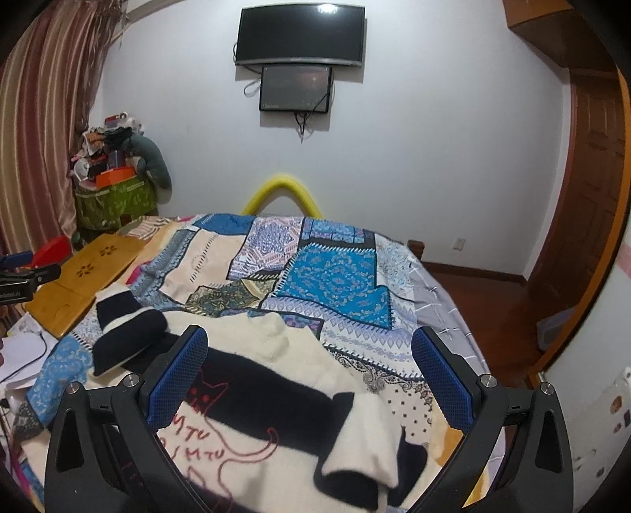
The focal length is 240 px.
* **measured depth of the spot at 244,154 (millimetres):** 1380
* **depth order the spot at 116,176 vs the spot at 298,409 - farther:** spot at 116,176
* **depth to the spot at 116,210 (millimetres):** 1145
* **estimated depth of the spot at 442,113 (millimetres):** 1107
* **the spot at 252,147 distance to camera (millimetres):** 1354
